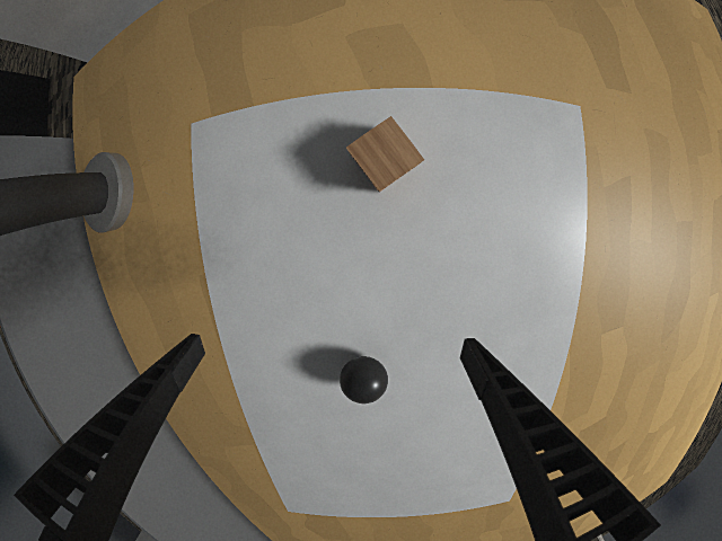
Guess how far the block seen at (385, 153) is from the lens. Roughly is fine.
18 cm
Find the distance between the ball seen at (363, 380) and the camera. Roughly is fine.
22 cm
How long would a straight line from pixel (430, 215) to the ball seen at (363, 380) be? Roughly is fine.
14 cm
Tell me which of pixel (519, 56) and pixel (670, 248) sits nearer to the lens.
pixel (519, 56)
